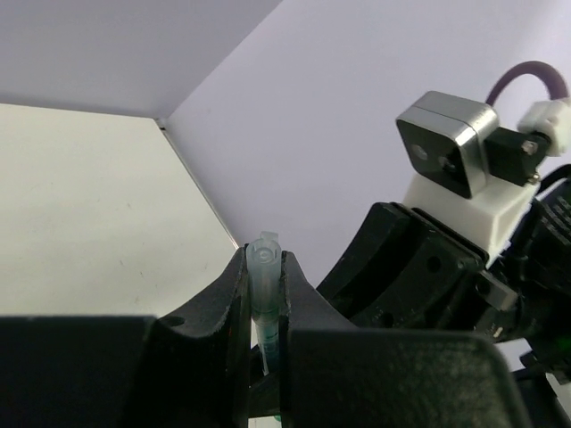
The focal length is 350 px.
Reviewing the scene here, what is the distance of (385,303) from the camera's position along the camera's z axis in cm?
16.3

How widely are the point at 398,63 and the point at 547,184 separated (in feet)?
1.810

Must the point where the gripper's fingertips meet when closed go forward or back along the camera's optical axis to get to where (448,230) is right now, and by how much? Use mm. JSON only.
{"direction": "forward", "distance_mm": 22}

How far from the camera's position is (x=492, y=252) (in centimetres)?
16.1

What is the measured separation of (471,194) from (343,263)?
71 mm

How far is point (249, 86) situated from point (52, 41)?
1.270ft

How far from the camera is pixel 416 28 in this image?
2.123 ft

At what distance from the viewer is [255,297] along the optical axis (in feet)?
0.412

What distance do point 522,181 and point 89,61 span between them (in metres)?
0.636

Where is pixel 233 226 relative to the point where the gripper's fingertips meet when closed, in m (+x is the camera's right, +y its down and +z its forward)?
(-0.119, 0.008, 0.712)

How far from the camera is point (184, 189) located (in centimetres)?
76.3

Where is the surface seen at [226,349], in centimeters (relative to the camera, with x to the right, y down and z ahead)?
(-1.2, 2.8, 7.2)

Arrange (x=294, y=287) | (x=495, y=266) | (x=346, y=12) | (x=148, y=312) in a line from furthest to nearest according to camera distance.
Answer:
(x=346, y=12) > (x=148, y=312) > (x=495, y=266) > (x=294, y=287)

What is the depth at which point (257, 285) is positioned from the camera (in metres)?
0.124

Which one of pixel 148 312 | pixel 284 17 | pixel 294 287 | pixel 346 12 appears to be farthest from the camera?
pixel 284 17

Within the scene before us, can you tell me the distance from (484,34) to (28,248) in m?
0.790

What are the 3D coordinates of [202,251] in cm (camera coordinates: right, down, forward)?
(-16.3, 7.0, 70.3)

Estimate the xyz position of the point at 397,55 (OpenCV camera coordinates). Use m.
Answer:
(0.218, -0.309, 0.666)

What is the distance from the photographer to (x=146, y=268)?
1.865ft

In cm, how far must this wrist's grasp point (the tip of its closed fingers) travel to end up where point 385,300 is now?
6.0

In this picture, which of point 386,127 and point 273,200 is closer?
point 386,127

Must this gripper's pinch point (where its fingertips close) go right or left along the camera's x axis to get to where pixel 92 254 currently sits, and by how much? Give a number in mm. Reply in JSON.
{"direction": "left", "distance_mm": 273}

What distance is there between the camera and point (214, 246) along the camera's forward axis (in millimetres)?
739

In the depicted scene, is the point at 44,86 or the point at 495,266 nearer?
the point at 495,266

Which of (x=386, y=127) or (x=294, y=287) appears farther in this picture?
(x=386, y=127)

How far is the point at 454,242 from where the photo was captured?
0.159m

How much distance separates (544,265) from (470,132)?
102mm
